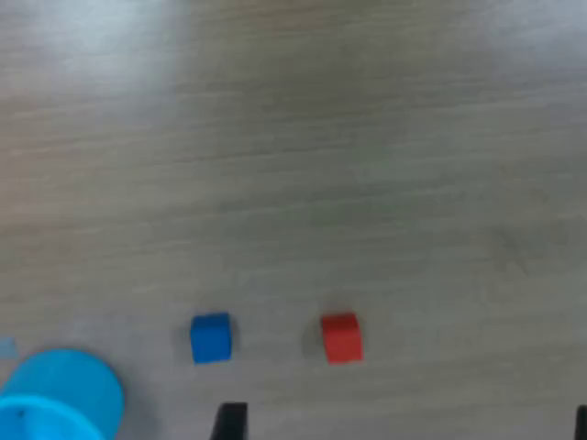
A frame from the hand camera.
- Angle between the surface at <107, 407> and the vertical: 5 deg
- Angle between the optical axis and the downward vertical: 16 deg
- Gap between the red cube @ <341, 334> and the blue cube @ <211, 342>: 6.4 cm
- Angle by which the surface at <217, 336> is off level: 10 deg
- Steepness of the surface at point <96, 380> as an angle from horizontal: 86 deg
